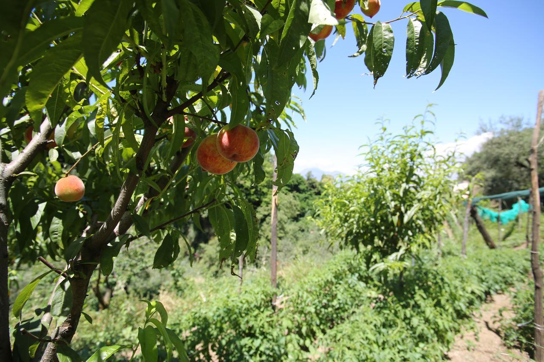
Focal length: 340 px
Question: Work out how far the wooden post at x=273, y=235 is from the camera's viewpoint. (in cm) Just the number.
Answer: 393.7

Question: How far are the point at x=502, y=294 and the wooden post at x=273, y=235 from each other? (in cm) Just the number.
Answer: 370.9

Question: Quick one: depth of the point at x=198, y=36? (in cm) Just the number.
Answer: 96.9

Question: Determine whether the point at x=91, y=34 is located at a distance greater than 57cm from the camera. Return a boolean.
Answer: True

